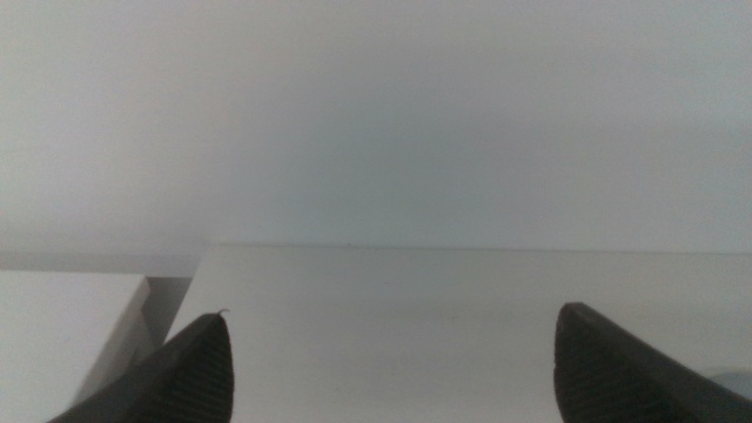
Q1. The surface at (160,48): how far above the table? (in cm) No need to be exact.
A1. Approx. 24 cm

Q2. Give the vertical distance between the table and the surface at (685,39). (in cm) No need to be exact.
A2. Approx. 26 cm

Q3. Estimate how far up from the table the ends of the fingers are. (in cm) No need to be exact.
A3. Approx. 29 cm

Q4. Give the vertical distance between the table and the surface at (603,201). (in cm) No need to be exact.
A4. Approx. 7 cm

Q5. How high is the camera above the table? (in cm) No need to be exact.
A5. Approx. 38 cm

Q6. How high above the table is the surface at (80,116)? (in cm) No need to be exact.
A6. Approx. 16 cm

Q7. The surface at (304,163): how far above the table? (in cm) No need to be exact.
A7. Approx. 11 cm

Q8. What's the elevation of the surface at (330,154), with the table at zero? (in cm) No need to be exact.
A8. Approx. 13 cm

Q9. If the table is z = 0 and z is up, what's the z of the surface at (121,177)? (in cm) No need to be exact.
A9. Approx. 9 cm

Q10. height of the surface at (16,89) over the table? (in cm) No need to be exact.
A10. Approx. 19 cm

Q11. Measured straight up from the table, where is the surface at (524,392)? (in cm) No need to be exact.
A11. Approx. 0 cm

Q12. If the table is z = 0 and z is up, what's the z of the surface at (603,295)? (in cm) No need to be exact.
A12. Approx. 0 cm

